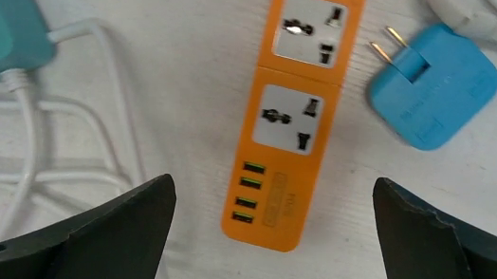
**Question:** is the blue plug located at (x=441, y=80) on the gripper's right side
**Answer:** Yes

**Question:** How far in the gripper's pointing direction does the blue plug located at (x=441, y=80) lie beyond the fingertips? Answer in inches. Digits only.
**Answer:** 3.3

